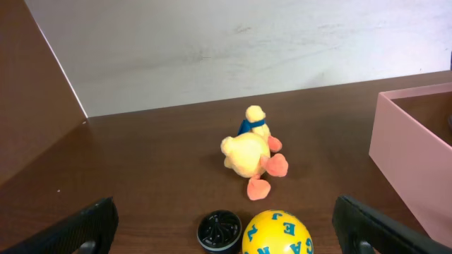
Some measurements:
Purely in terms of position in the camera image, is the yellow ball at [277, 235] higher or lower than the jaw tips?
The yellow ball at [277, 235] is lower in the camera image.
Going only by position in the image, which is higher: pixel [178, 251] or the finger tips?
The finger tips are higher in the image.
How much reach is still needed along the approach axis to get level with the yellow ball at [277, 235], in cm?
Around 7.3 centimeters forward.
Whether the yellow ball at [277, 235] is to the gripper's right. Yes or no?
yes
